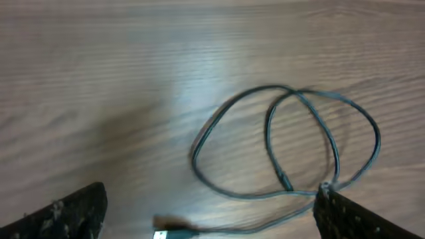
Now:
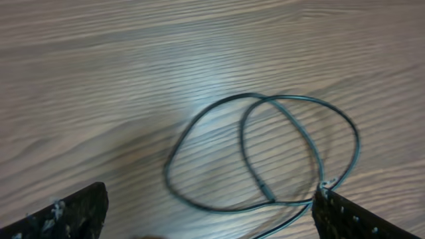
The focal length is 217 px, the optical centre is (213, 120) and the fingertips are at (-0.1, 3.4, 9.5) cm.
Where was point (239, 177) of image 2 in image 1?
[260, 165]
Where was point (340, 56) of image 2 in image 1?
[366, 57]
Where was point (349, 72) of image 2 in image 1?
[372, 73]
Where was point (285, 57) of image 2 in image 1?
[315, 52]
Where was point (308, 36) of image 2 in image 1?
[339, 33]
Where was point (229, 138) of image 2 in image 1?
[254, 127]
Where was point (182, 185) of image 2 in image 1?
[206, 169]
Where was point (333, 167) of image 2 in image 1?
[345, 164]
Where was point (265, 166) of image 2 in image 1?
[286, 157]
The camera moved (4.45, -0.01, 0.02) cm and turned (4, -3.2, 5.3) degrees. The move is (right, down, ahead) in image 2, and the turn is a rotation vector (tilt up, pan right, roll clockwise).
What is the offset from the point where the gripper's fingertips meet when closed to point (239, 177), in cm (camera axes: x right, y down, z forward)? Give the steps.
Match in image 1: (260, 165)
Lens distortion: small
With the camera's turn undone = (260, 165) rotated by (-4, 3.2, -5.3) degrees = (279, 177)
Parallax in x = 279 - 239 = 40 px
Pixels from centre = 279 - 213 = 66 px
Depth = (focal length * move right - pixels from centre * move ahead) / parallax = (217 * 4.45 - 66 * 0.02) / 40 = (965.65 - 1.32) / 40 = 964.33 / 40 = 24.1 cm
Right of the camera = (x - centre x) * depth / focal length = (239 - 213) * 24.1 / 217 = 2.9 cm
Down from the camera = (y - centre y) * depth / focal length = (177 - 120) * 24.1 / 217 = 6.3 cm
Offset = (right, down, depth) - fingertips = (2.9, 6.3, 24.1) - (-0.1, 3.4, 9.5) = (3.0, 2.9, 14.6) cm
Is that point where the fingertips would close? no
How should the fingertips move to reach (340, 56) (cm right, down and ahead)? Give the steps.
Match in image 1: (366, 57)
Lens distortion: small
With the camera's turn undone = (366, 57) rotated by (-4, 3.2, -5.3) degrees = (375, 56)
Parallax in x = 375 - 340 = 35 px
Pixels from centre = 375 - 213 = 162 px
Depth = (focal length * move right - pixels from centre * move ahead) / parallax = (217 * 4.45 - 162 * 0.02) / 35 = (965.65 - 3.24) / 35 = 962.41 / 35 = 27.5 cm
Right of the camera ~ 16.4 cm
Down from the camera ~ -8.1 cm
Offset = (right, down, depth) - fingertips = (16.4, -8.1, 27.5) - (-0.1, 3.4, 9.5) = (16.5, -11.5, 18.0) cm
Is that point where the fingertips would close? no
